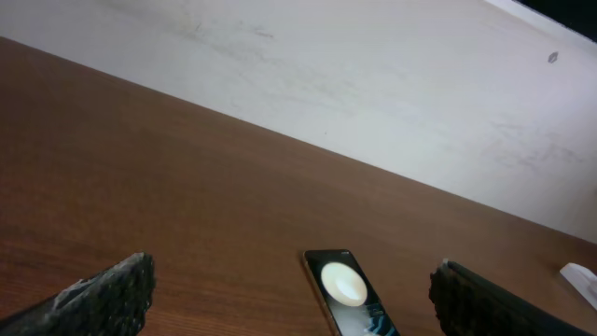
- Looking at the wrist camera feed, what's the up/down separation between the phone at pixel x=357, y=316 and the gripper's pointing line, in centimetres?
- down by 19.7 cm
- Would the gripper still be short of the phone after advancing 23 cm in the direction it points?
- no
- If I wanted my jaws lined up with the phone, how far would I slide sideways, in centimetres?
- right by 6.0 cm
